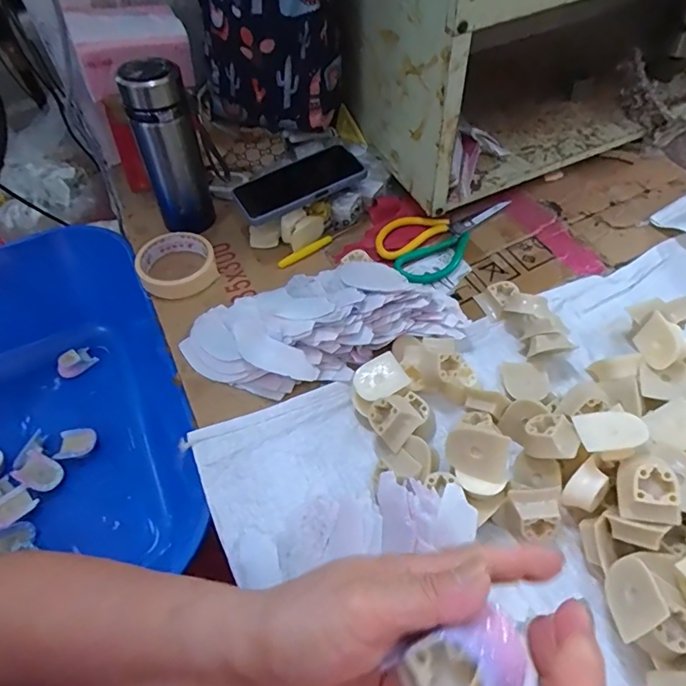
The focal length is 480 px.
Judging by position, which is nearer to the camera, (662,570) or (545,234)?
(662,570)

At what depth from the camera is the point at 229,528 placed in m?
0.42

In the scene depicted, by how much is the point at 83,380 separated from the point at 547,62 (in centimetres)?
90.1

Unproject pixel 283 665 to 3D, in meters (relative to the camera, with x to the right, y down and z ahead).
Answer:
(-0.024, 0.129, 0.195)

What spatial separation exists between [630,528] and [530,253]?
1.107 ft

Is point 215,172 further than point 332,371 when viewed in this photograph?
Yes

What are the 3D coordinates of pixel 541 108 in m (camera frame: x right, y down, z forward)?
(0.282, -0.333, 0.669)

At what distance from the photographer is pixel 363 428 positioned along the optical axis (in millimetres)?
481

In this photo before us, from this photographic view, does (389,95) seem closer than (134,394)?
Yes

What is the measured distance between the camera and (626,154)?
2.200ft

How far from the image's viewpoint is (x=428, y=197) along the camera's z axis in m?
0.57

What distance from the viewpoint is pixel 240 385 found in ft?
1.63

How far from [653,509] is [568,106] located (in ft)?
1.88

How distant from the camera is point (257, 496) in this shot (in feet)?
1.43

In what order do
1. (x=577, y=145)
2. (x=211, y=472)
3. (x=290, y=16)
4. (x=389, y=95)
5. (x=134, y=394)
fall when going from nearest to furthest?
1. (x=211, y=472)
2. (x=290, y=16)
3. (x=389, y=95)
4. (x=577, y=145)
5. (x=134, y=394)

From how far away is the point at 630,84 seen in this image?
2.163 feet

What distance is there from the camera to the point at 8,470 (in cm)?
67.1

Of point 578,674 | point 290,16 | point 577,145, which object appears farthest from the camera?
point 577,145

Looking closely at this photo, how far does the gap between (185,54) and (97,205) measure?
0.72 m

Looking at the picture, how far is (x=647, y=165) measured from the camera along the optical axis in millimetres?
670

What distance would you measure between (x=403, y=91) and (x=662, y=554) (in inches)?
20.08

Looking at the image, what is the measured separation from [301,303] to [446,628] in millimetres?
358

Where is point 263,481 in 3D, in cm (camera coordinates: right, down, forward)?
(-7.4, 12.8, 44.4)
